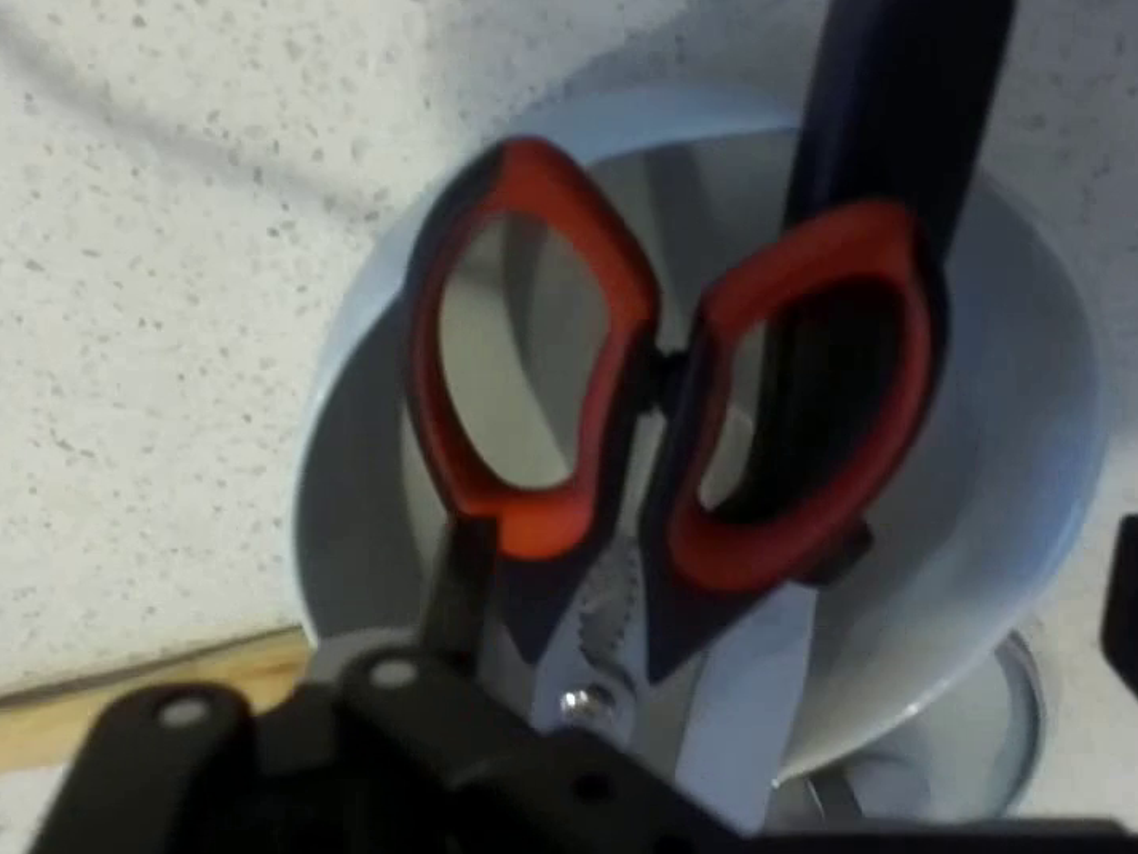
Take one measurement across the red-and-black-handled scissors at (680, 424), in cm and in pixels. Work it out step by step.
Real size ≈ 8.7 cm
Endpoints: (406, 377), (898, 463)
Apparent size = √((898 − 406)² + (463 − 377)²) = 499 px
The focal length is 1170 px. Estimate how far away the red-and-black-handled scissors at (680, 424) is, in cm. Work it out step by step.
Depth = focal length × real size / apparent size = 1170 × 8.7 / 499 = 20.4 cm
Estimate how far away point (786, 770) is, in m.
0.300
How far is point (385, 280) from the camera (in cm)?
21.6
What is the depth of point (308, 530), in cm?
23.0
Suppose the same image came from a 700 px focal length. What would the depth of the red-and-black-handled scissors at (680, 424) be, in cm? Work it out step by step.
Depth = focal length × real size / apparent size = 700 × 8.7 / 499 = 12.2 cm
